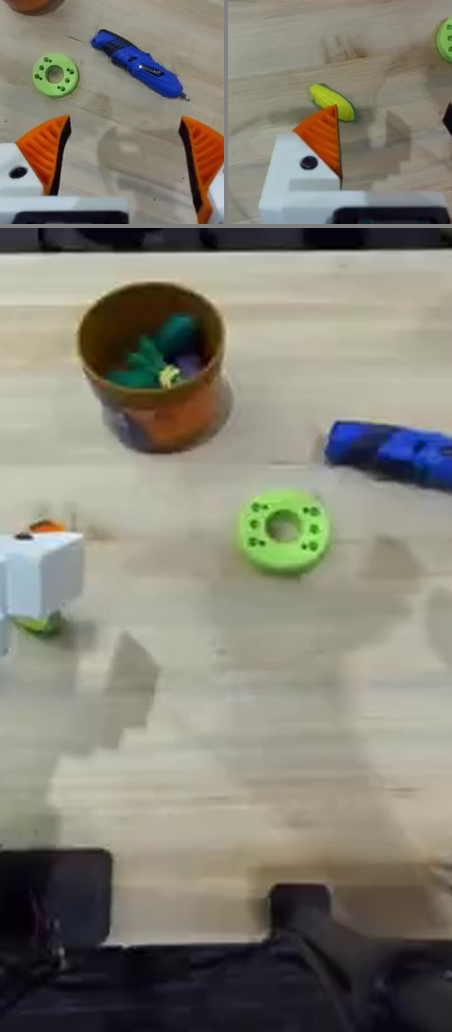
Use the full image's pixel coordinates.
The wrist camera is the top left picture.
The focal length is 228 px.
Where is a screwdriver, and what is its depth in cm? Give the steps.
Pixel: (137, 63)
Edges: (95, 34), (186, 96)
Apparent size = √((186 − 95)² + (96 − 34)²) = 110 px
True size ≈ 22.0 cm
Depth = focal length × true size ÷ apparent size = 228 × 22.0 ÷ 110 = 45.6 cm
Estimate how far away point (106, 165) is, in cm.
45.1
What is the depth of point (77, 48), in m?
0.47
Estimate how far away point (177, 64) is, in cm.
47.5
